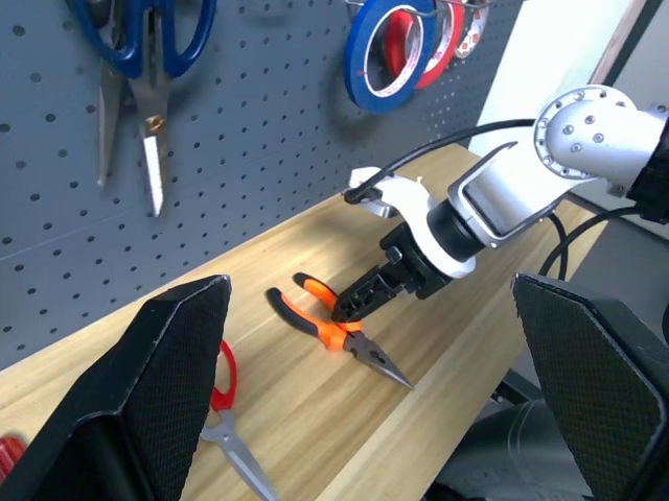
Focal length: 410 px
Of the point at (93,284) and the point at (66,197), the camera is closer to the point at (66,197).
Of the point at (551,406) and the point at (96,309), the one nearer the lens is the point at (551,406).
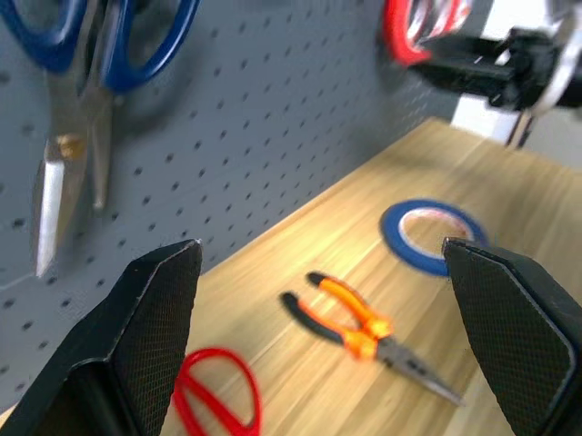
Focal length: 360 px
Of the point at (261,422) and the point at (209,343), the camera is closer to the point at (261,422).
Of the point at (435,418) and the point at (330,144), the one nearer the lens is the point at (435,418).
